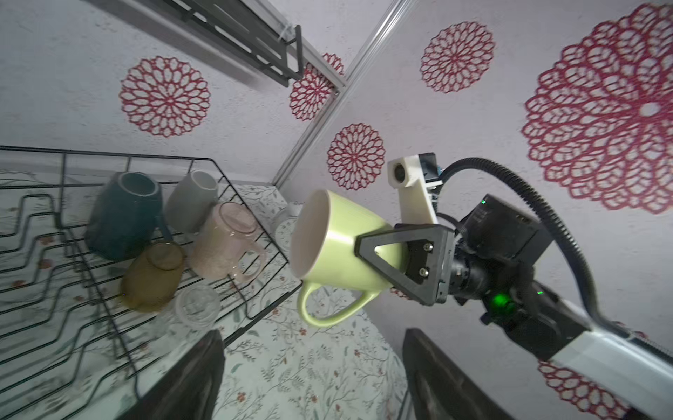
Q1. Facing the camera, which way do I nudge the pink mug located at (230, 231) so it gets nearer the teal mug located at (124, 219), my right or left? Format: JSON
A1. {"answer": "right"}

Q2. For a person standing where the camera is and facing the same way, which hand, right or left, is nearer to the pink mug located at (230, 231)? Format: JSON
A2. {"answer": "left"}

